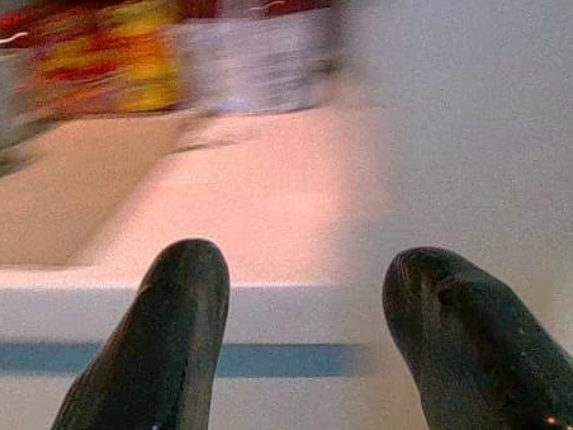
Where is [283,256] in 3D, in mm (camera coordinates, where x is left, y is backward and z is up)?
(2, -268, -22)

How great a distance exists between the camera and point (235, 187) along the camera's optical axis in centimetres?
37.5

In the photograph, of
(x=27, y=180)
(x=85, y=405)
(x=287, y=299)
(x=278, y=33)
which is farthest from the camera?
(x=278, y=33)

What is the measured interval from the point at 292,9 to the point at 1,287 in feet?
1.272

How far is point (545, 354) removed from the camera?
0.217 ft

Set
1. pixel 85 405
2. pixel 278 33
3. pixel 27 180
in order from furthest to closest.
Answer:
pixel 278 33
pixel 27 180
pixel 85 405

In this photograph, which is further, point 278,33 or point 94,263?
point 278,33

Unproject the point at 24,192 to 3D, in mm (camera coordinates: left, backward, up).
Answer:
(200, -386, 17)

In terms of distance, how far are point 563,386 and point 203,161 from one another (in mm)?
393

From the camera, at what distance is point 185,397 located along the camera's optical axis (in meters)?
0.062

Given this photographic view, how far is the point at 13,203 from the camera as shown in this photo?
0.364 metres

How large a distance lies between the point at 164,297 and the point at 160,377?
1.7 centimetres

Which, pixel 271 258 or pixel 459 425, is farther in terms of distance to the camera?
pixel 271 258

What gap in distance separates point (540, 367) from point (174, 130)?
0.500 metres

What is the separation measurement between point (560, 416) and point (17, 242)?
312mm

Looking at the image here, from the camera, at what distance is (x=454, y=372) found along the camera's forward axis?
0.075 meters

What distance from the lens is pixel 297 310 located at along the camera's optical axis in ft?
0.851

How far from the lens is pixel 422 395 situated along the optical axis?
90 mm

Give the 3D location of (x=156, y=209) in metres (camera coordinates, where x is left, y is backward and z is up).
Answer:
(0.087, -0.343, 0.003)

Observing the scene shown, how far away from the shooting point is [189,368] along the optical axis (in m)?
0.065

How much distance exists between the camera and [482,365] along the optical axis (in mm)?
67
